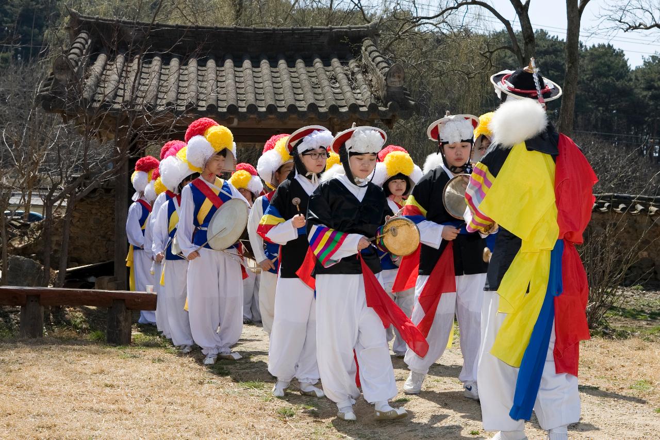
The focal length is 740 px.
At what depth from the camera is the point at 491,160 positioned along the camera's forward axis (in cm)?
403

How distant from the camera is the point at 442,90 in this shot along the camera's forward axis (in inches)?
655

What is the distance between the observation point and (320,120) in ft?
30.3

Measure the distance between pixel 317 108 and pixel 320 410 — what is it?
4.79 m

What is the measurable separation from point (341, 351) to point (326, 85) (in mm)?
5682

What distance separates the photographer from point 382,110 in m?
9.03

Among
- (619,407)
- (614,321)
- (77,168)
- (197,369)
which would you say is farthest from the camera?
(77,168)

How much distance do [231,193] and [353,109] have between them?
9.16 feet

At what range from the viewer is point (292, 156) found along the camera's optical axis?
605 centimetres

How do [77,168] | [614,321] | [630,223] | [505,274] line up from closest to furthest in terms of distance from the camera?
[505,274] → [614,321] → [630,223] → [77,168]

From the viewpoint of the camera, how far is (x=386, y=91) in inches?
358

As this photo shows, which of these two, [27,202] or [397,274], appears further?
[27,202]

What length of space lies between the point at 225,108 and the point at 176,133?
145cm

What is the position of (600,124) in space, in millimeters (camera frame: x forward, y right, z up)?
(36219, 13319, 4723)

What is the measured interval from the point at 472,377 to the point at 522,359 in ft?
5.17

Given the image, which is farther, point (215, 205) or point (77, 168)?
point (77, 168)

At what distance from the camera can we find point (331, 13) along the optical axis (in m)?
16.0

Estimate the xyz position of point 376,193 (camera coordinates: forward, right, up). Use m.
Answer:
(4.87, 0.31, 0.18)

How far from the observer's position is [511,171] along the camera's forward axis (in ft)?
12.9

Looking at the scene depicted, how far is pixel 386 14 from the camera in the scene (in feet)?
52.0

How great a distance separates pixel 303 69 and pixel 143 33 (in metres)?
2.30

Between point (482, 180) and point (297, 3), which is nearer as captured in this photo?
point (482, 180)

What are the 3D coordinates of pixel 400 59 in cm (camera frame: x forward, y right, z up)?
(1551, 150, 339)
